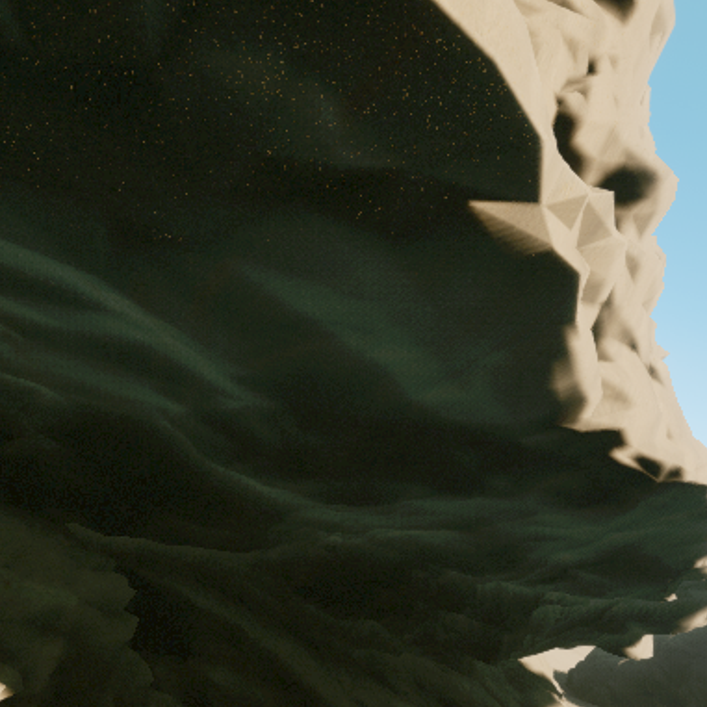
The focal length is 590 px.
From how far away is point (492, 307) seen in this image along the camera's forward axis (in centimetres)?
453

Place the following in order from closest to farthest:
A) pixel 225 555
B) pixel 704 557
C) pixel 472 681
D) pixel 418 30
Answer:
pixel 418 30, pixel 704 557, pixel 225 555, pixel 472 681

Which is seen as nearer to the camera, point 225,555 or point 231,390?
point 231,390

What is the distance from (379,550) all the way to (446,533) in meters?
2.98

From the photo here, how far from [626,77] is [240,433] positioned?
22.7 feet

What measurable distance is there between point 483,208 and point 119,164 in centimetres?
184

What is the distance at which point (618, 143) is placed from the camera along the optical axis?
22.5 ft

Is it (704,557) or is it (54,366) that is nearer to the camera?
(54,366)

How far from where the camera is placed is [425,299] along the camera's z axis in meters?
4.32

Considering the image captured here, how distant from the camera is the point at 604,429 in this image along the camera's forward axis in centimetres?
678

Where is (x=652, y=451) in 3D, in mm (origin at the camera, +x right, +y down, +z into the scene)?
(3775, 1239, 6978)

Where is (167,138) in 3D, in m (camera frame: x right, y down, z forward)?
(-0.83, -0.97, 3.04)

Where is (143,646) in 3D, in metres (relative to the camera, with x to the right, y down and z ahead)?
(-5.06, 7.22, 14.52)

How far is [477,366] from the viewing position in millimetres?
5788

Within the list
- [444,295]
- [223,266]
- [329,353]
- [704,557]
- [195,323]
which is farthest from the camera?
[704,557]

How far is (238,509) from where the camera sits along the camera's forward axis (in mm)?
9969

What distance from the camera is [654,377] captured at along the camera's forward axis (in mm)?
8175

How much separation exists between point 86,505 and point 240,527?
2462mm

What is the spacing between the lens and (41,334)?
5.92 m

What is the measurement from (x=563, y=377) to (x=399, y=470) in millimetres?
2391

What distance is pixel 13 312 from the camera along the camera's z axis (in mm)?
5665

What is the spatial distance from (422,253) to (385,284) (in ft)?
1.71
